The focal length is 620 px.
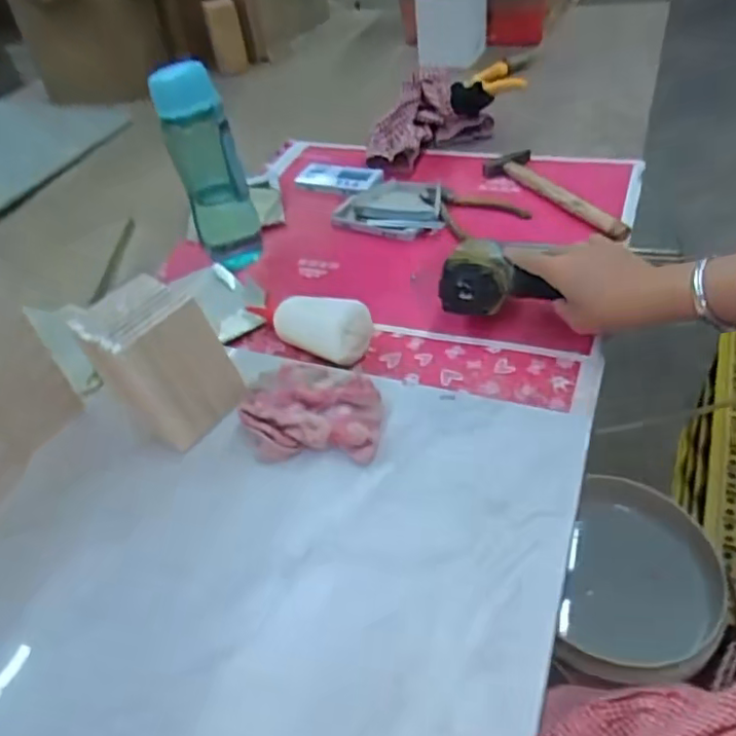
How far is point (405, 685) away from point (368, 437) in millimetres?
191

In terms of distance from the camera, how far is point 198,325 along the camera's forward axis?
53.7 centimetres

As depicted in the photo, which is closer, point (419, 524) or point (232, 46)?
point (419, 524)

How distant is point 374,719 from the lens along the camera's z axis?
38.3 centimetres

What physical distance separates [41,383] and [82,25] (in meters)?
0.994

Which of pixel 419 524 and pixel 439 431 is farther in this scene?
pixel 439 431

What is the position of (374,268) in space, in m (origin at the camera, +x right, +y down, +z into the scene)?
(0.008, -0.121, 0.751)

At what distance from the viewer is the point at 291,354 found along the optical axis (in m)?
0.658

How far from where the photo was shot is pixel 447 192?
2.771ft

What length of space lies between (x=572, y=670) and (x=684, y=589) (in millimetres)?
164

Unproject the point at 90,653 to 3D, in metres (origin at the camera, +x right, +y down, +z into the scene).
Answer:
(-0.190, 0.196, 0.424)

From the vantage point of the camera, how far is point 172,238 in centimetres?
94.8

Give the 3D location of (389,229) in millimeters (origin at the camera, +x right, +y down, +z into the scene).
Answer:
(27, -179, 801)

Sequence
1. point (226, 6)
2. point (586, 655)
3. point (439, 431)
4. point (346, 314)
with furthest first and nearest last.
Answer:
point (226, 6) → point (586, 655) → point (346, 314) → point (439, 431)

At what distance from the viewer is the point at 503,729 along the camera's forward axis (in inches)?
14.46

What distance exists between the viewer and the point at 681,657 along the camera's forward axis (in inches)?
26.48

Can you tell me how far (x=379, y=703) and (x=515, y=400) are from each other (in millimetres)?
280

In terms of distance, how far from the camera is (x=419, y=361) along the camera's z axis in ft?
2.042

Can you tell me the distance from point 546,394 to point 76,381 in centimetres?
46.1

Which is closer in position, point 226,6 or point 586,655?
point 586,655

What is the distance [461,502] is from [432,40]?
1.122 metres

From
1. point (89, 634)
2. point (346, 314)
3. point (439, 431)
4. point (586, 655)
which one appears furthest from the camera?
point (586, 655)

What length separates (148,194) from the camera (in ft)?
3.271
